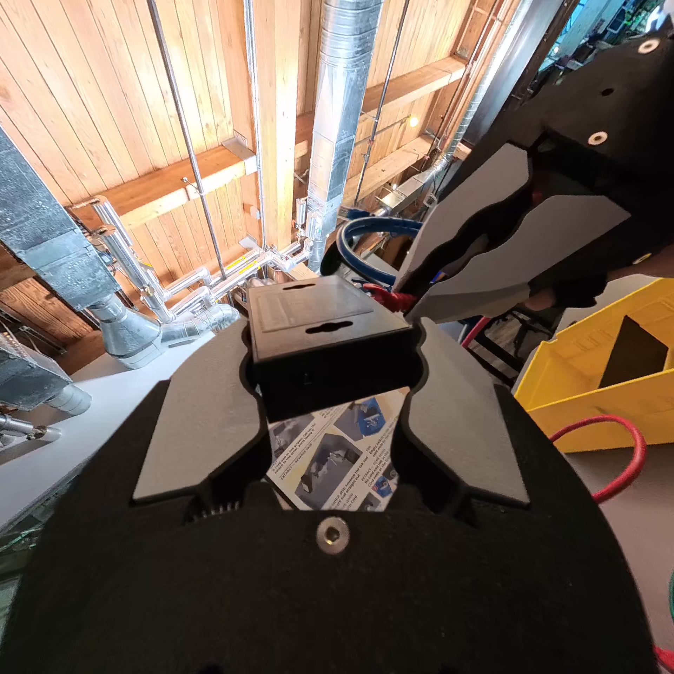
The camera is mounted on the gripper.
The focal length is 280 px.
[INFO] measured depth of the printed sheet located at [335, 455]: 51.6 centimeters.
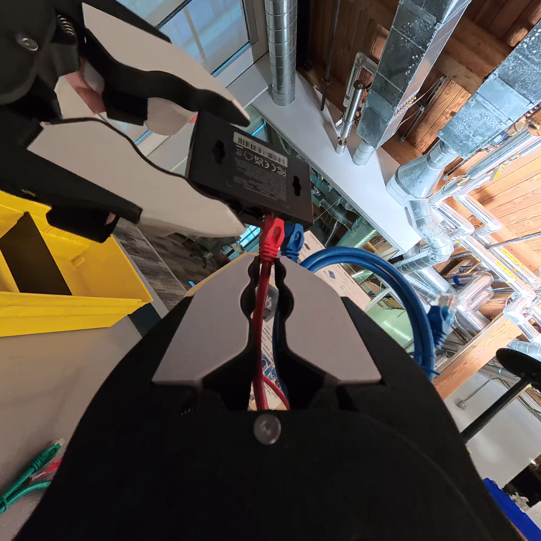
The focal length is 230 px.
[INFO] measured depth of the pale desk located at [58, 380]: 32.5 centimeters.
